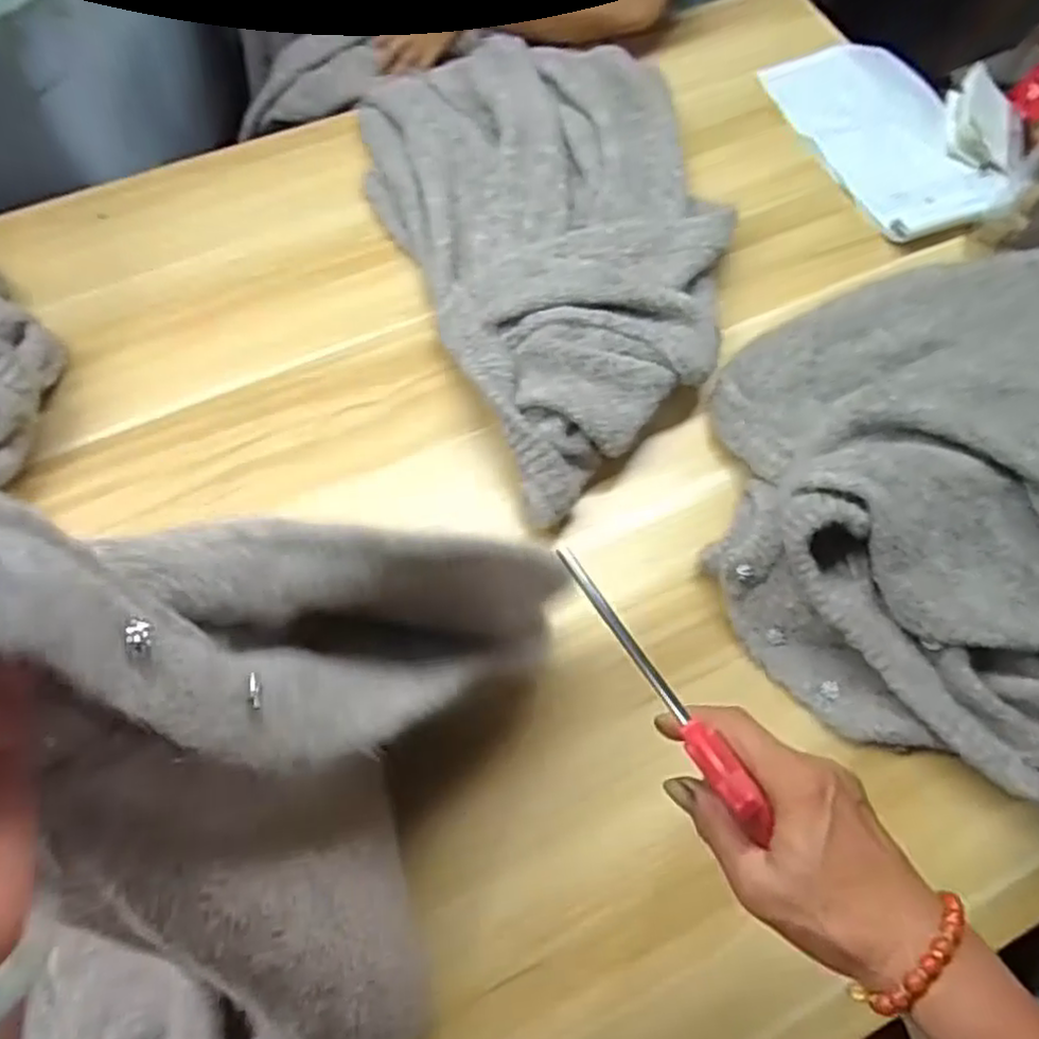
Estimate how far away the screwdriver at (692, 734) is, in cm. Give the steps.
Opposite edges: (558, 549), (771, 836)
Actual size across the view ≈ 16.9 cm
Size in pixels = sqrt((771 - 558)^2 + (836 - 549)^2) = 357 px
Focal length ≈ 760 px
Distance from the camera = focal length * actual size / size in pixels = 760 * 16.9 / 357 = 36.0 cm
